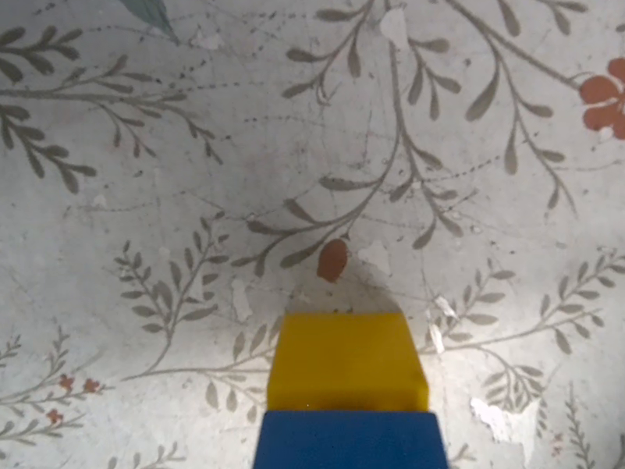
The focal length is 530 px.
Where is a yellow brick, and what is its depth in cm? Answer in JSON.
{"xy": [347, 364], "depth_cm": 11.2}
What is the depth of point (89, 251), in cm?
13.3
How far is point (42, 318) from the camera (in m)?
0.136
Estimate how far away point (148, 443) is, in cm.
14.3
